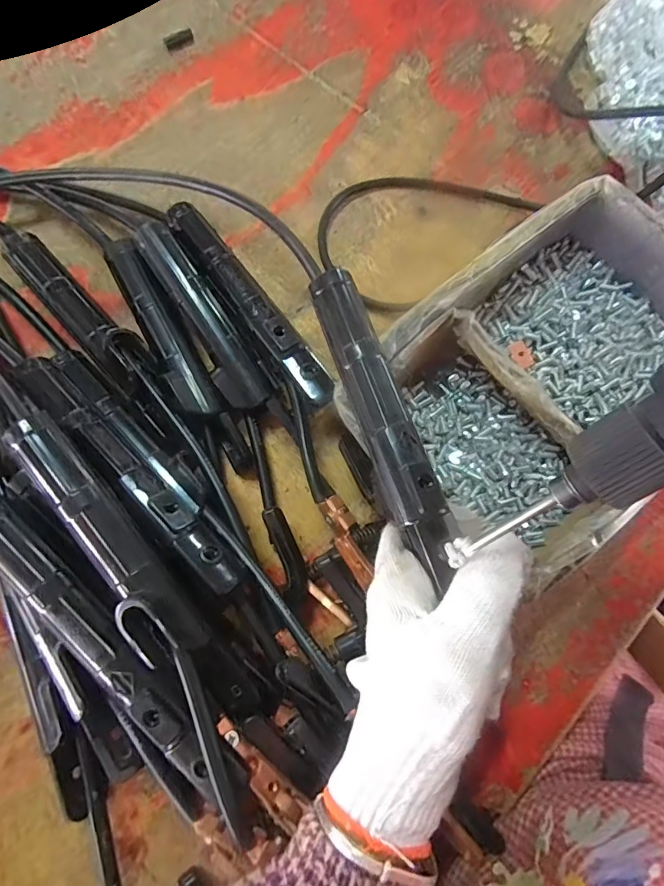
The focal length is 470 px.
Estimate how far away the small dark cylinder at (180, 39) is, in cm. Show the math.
Opposite edges: (164, 46), (194, 36)
Real size ≈ 2.8 cm
Size in pixels = √((194 − 164)² + (46 − 36)²) = 32 px
Distance = focal length × real size ÷ size in pixels = 470 × 2.8 ÷ 32 = 41.1 cm
